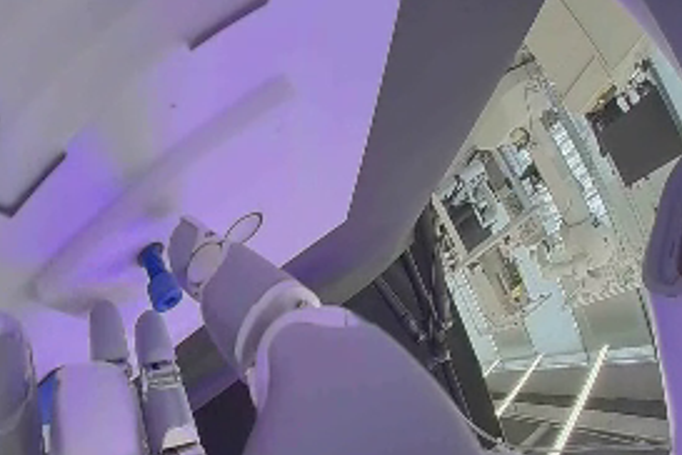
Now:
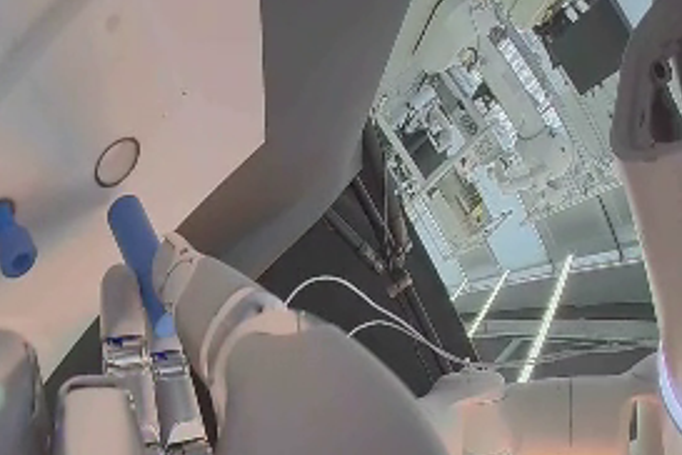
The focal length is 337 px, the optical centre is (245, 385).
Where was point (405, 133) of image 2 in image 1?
[452, 205]
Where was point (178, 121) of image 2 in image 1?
[292, 198]
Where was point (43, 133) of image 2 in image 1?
[201, 193]
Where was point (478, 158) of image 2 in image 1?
[521, 239]
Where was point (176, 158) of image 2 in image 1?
[281, 227]
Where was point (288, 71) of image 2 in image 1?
[378, 165]
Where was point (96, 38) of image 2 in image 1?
[260, 129]
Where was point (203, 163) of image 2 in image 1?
[298, 233]
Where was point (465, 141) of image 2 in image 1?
[510, 219]
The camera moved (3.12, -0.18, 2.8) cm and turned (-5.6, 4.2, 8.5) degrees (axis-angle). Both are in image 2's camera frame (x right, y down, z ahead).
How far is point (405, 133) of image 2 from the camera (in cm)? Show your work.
Match in image 1: (452, 205)
Lens distortion: too large to triangulate
Estimated depth ≈ 280.3 cm
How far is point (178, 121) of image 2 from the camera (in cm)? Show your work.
Match in image 1: (292, 198)
Lens distortion: too large to triangulate
Estimated depth ≈ 13.9 cm
